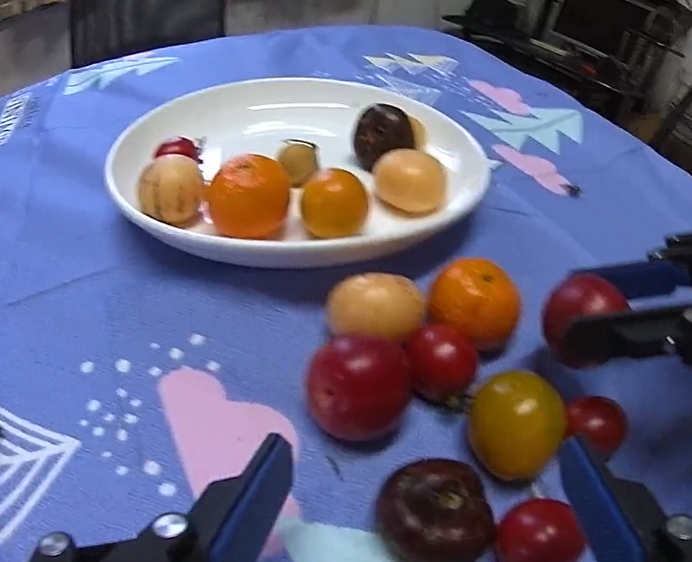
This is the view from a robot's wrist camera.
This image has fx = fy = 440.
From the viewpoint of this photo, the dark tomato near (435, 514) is 12 cm away.
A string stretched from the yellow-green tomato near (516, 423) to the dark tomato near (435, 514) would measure 4 cm.
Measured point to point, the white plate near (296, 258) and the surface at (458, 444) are 11 cm apart.
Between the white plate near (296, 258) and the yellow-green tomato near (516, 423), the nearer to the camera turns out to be the yellow-green tomato.
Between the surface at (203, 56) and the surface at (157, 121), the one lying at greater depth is the surface at (203, 56).
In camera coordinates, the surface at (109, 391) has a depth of 17 cm.
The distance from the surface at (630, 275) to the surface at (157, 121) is 33 cm.
